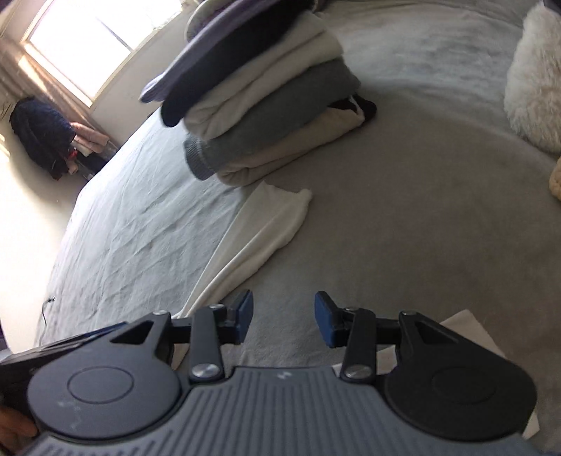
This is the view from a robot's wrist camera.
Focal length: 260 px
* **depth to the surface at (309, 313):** 18.5 centimetres
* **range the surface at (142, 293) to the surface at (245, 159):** 24.5 centimetres
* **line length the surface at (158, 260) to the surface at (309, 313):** 26.5 centimetres
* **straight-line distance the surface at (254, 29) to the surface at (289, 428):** 23.5 centimetres
